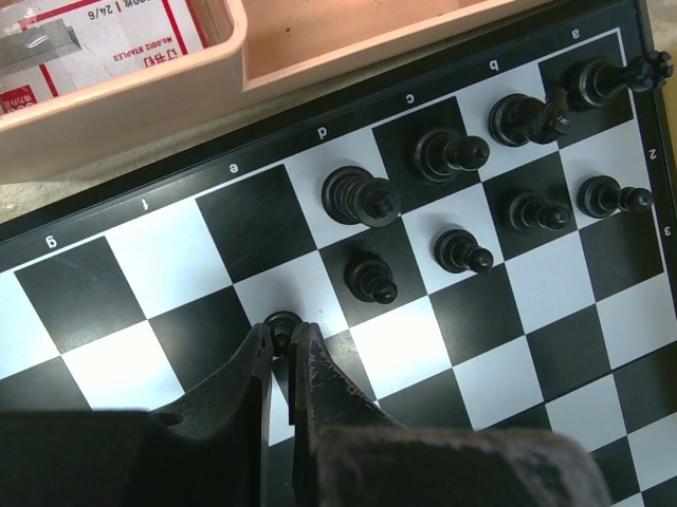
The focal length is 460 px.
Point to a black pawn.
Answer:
[282, 320]

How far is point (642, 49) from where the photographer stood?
0.548ft

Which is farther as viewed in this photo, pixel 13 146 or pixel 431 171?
pixel 431 171

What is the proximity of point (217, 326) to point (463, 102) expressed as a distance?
0.114 meters

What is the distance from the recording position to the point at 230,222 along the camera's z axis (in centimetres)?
15.0

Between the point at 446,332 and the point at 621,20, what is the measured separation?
0.126 metres

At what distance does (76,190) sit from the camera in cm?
15.2

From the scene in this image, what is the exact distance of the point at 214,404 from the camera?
80 millimetres

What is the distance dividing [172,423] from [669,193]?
19.6 centimetres

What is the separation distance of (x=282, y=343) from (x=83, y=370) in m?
0.077

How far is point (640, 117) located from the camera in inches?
6.76

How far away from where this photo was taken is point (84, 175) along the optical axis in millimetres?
149

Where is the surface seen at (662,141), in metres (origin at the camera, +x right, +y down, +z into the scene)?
(0.120, -0.042, 0.174)

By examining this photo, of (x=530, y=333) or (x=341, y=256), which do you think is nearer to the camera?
(x=341, y=256)

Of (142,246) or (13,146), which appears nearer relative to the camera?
(13,146)

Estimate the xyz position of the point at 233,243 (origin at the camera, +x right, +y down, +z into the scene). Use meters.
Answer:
(-0.036, -0.003, 0.151)

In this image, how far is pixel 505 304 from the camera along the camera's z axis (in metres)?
0.175

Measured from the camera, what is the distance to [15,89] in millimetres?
129
